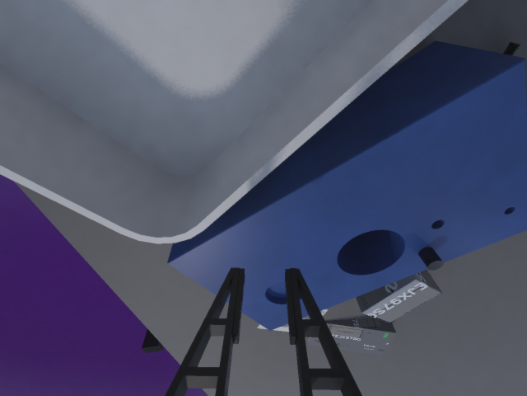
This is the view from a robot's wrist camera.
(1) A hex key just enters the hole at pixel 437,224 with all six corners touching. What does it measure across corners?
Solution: About 0.8 centimetres
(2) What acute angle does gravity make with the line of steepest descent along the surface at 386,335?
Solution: About 79 degrees
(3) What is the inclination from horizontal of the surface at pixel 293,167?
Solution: About 90 degrees
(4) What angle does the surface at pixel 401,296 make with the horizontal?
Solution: About 0 degrees
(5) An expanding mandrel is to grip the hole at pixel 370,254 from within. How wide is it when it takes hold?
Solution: About 4.5 centimetres
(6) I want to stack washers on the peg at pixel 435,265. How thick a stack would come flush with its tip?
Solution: About 1.1 centimetres
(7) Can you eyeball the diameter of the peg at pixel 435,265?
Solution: About 1.0 centimetres
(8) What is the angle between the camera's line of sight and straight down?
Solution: About 37 degrees
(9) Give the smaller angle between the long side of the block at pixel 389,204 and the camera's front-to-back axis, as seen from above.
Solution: About 60 degrees
